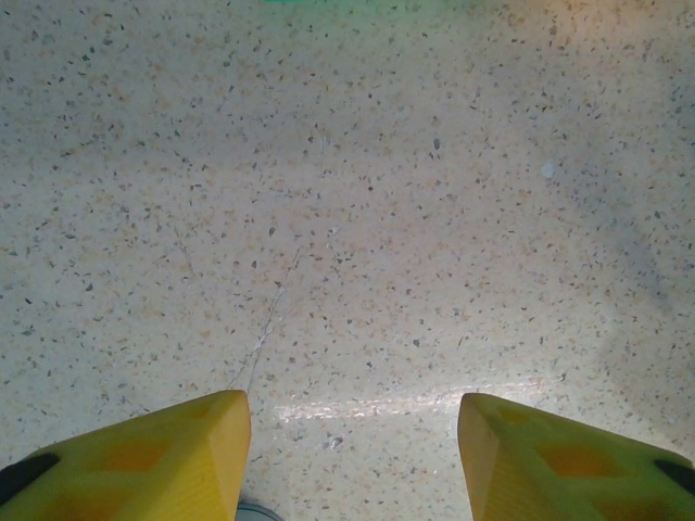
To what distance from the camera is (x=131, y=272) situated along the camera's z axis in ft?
0.672

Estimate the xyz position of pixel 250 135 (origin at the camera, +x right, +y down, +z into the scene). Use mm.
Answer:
(-47, -60, 204)

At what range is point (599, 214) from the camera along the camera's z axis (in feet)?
0.766

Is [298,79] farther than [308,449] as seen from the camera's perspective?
No

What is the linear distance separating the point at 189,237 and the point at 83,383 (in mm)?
90

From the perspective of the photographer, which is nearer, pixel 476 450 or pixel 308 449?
pixel 476 450

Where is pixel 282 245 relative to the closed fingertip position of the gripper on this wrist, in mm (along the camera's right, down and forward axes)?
(-34, -41, 120)

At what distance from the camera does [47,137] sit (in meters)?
0.193

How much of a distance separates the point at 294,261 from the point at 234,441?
13.6cm

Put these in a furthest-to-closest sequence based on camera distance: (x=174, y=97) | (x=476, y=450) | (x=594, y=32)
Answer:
(x=594, y=32), (x=174, y=97), (x=476, y=450)

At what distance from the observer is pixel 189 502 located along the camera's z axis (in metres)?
0.062

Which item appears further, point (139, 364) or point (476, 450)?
point (139, 364)

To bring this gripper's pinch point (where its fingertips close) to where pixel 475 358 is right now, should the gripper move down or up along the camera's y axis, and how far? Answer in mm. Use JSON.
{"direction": "down", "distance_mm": 21}

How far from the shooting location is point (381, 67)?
8.22 inches

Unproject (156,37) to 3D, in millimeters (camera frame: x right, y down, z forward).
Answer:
(-88, -103, 194)

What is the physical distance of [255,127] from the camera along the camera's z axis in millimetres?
204

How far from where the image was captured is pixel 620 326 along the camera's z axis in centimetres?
24.4

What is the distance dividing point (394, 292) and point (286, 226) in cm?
6.6

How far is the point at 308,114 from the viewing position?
207 millimetres

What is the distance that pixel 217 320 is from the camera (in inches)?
8.38

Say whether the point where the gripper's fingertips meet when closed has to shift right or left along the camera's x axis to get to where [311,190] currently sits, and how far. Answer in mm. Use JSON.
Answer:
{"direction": "left", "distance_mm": 19}

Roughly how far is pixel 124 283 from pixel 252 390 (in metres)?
0.083

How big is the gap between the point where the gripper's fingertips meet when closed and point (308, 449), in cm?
15.2

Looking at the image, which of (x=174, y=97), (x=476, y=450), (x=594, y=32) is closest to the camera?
(x=476, y=450)

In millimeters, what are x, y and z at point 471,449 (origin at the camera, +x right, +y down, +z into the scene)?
(25, 38, 84)

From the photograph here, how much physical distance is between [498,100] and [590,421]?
0.193 meters
